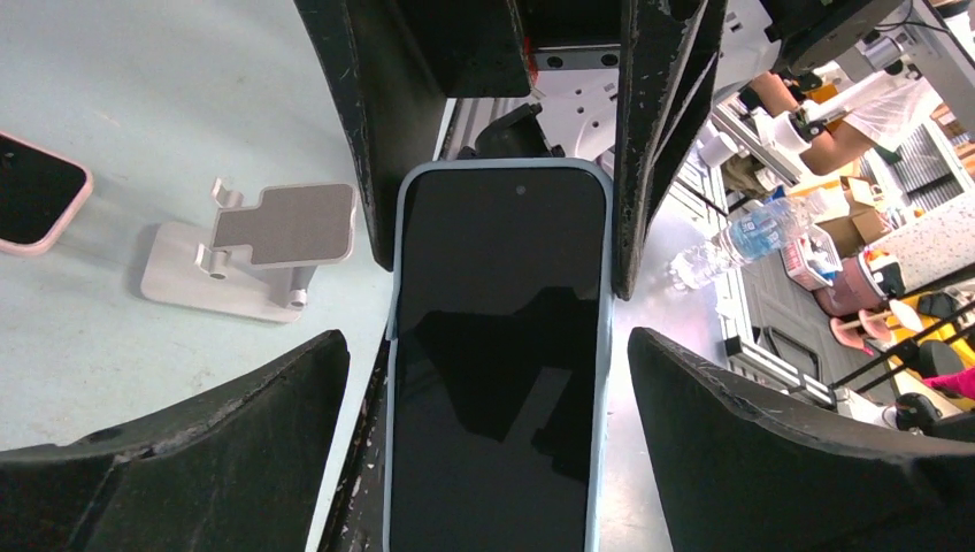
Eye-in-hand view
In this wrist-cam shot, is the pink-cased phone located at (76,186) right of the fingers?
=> No.
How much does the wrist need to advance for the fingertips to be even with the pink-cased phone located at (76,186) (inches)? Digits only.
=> 7.3
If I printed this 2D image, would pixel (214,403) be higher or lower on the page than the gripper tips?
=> Lower.
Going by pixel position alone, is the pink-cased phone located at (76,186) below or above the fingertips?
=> Above.
